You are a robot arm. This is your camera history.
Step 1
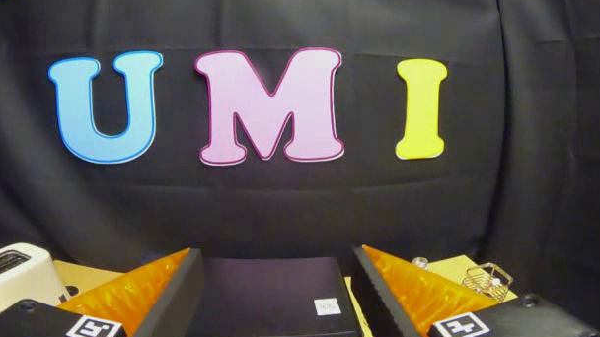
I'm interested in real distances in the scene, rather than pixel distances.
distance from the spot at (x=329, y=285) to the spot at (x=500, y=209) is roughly 78 centimeters
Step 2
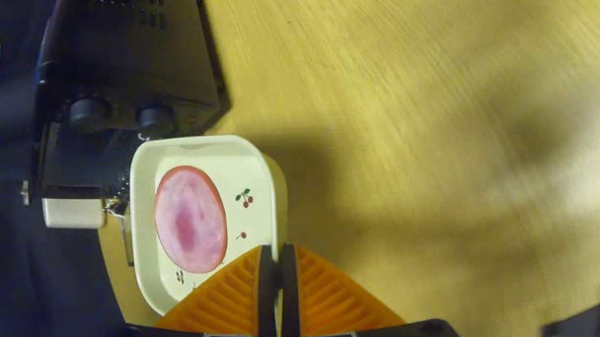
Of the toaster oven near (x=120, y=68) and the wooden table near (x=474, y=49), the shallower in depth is the wooden table.
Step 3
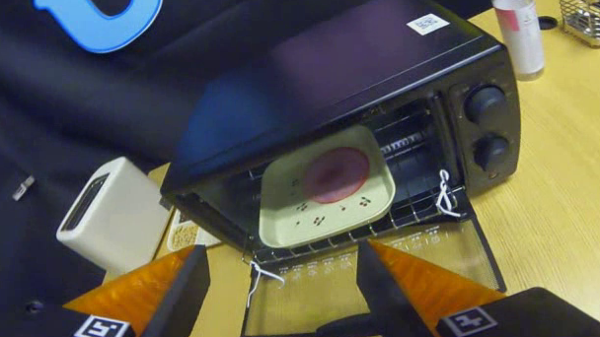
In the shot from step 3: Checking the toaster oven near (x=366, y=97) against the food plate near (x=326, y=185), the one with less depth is the toaster oven.
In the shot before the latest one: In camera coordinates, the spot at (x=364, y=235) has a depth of 24 centimeters.
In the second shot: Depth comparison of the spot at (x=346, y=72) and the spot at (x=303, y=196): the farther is the spot at (x=303, y=196).
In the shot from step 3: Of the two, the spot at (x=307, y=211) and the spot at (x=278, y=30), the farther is the spot at (x=278, y=30).
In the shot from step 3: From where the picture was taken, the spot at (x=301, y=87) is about 29 centimeters away.
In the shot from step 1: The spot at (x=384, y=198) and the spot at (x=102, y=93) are 79 centimeters apart.
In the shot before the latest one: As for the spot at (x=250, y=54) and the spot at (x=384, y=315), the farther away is the spot at (x=250, y=54).
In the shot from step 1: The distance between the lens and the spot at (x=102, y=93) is 69 centimeters.
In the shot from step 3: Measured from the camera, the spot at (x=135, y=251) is 49 centimeters away.
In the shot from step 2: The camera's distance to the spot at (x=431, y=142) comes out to 20 centimeters.
